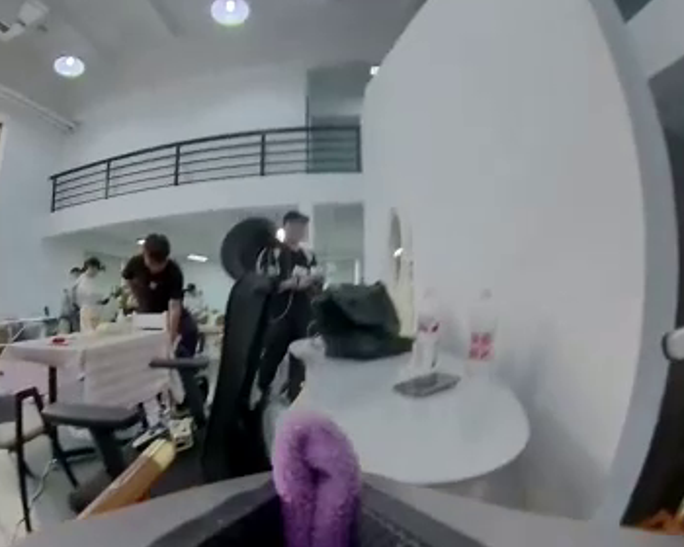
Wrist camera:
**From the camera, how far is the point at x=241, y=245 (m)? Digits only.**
0.61

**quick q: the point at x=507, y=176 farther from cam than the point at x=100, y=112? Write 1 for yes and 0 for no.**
0

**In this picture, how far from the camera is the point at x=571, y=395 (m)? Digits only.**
0.50

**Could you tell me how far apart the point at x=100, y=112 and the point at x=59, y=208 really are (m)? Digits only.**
1.69

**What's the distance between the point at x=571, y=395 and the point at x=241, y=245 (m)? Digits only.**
0.77

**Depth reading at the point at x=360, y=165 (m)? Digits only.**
4.07

